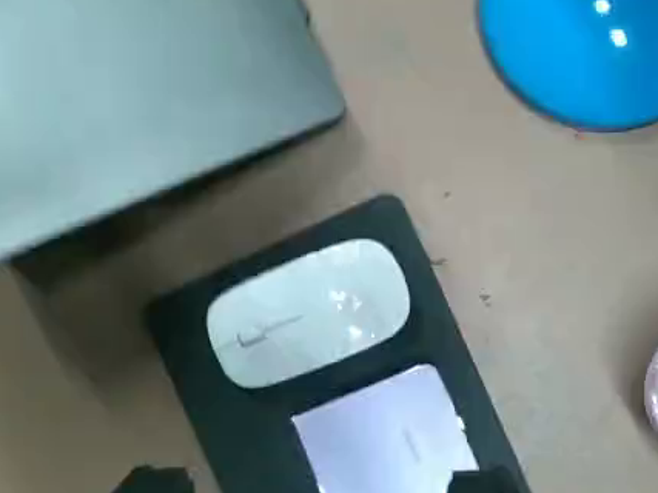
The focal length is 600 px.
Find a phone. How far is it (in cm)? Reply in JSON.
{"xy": [382, 447], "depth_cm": 33.2}
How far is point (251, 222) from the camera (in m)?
0.335
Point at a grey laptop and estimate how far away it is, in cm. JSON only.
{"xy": [80, 57], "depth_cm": 27.9}
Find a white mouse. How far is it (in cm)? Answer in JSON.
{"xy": [312, 332], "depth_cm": 30.9}
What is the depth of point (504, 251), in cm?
32.4
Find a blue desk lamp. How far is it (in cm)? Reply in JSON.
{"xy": [601, 11], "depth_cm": 30.8}
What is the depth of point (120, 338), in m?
0.343
